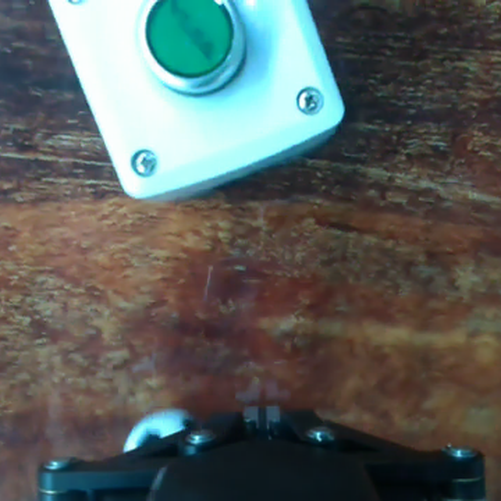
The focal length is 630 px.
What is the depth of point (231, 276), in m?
0.259
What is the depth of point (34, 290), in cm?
25.8
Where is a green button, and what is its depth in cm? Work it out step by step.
Pixel: (189, 32)
Edge pixels: (146, 38), (231, 38)
Apparent span = 231 - 146 = 85 px
Physical span ≈ 2.3 cm
Depth = focal length × physical span / apparent span = 630 × 2.3 / 85 = 17.0 cm
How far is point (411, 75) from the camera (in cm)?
25.5
